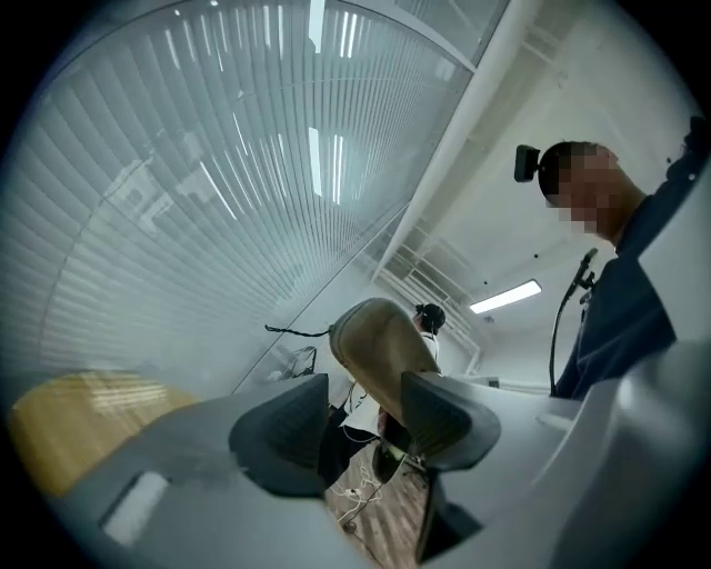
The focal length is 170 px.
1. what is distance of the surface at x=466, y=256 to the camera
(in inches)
97.5in
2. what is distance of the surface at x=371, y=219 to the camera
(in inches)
37.2in
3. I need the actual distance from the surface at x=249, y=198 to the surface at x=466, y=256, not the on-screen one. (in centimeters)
297.2cm
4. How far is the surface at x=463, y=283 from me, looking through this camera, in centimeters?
286.4cm
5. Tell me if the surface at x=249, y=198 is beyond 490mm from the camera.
No
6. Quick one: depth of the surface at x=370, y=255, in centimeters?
156.6cm
